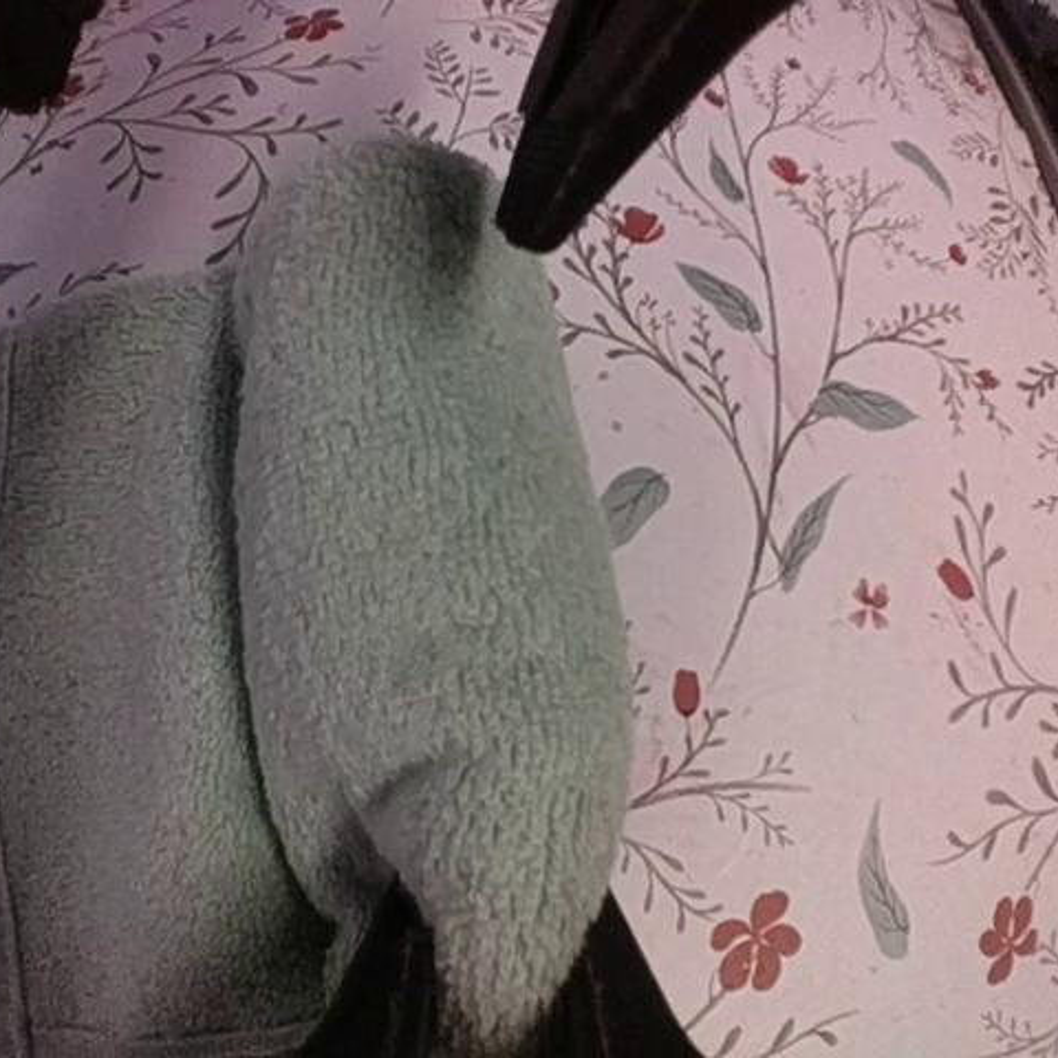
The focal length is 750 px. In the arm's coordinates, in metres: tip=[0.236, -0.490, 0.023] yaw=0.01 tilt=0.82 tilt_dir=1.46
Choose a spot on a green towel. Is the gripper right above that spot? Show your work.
Green towel: pixel (274, 633)
Spot straight below the gripper: (483, 881)
Gap right in the image ≈ -0.028 m
Gap up in the image ≈ 0.033 m
Image right, in the arm's axes = (cos(yaw), sin(yaw)) = (cos(0.01), sin(0.01)) = (1.000, 0.010)
Image up, in the arm's axes = (-sin(yaw), cos(yaw)) = (-0.010, 1.000)
Move = gap right · image right + gap up · image up = -0.028 · (1.000, 0.010) + 0.033 · (-0.010, 1.000) = (-0.028, 0.033) m
Target = tip + move = (0.236, -0.490) + (-0.028, 0.033) = (0.208, -0.457) m
Length of the move = √((-0.028)² + 0.033²) = 0.043 m
Lined up (within 0.02 m)? 0.043 ≥ 0.02, so no
